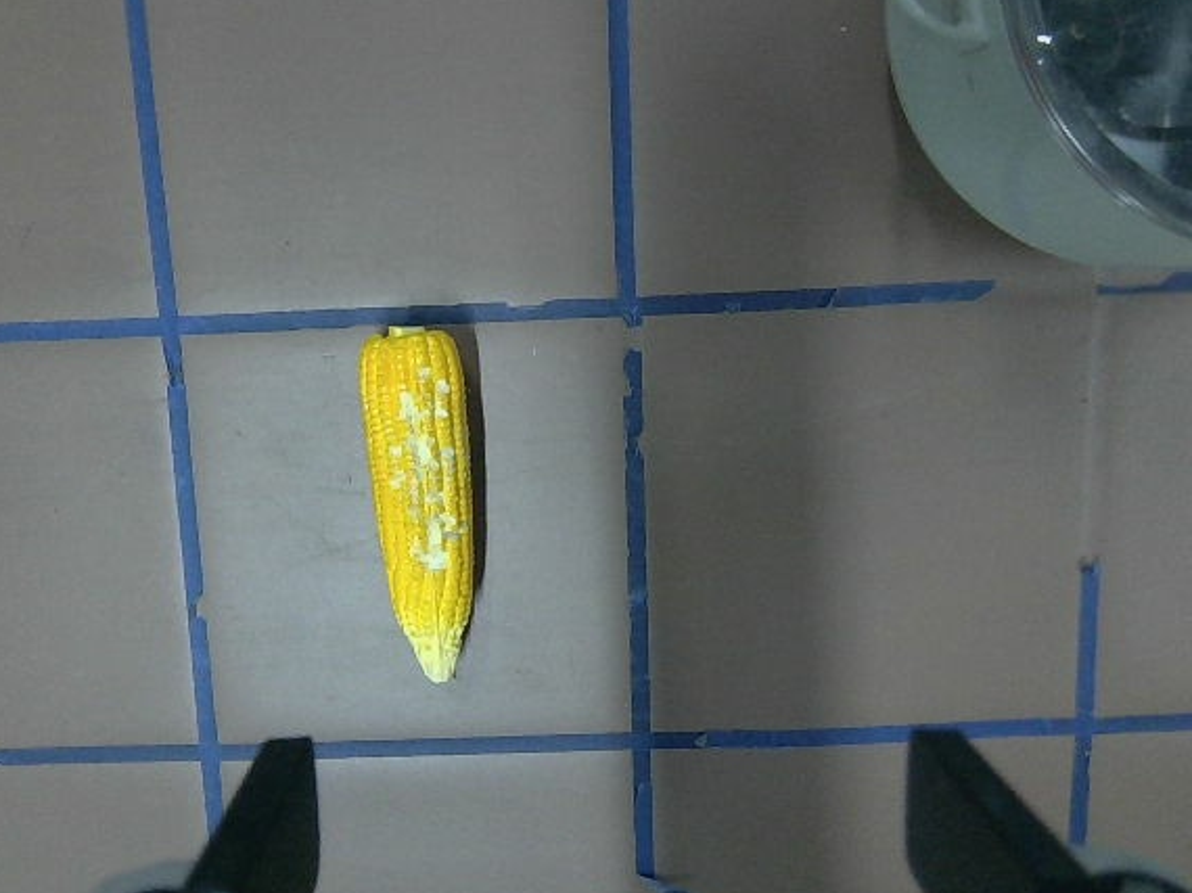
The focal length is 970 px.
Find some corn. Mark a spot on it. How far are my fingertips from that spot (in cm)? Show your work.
Where the fingertips would meet: pixel (603, 757), depth ~ 16.0 cm
Corn: pixel (413, 396), depth ~ 45.5 cm
Forward = object depth - fingertip depth = 45.5 - 16.0 = 29.5 cm
Right of the fingertips ~ -6.7 cm
Down from the fingertips ~ -6.4 cm
Distance = sqrt(forward**2 + right**2 + down**2) = sqrt(29.5**2 + (-6.7)**2 + (-6.4)**2) = 30.9 cm
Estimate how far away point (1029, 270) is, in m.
0.485
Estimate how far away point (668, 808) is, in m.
0.535
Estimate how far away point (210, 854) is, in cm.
11.3
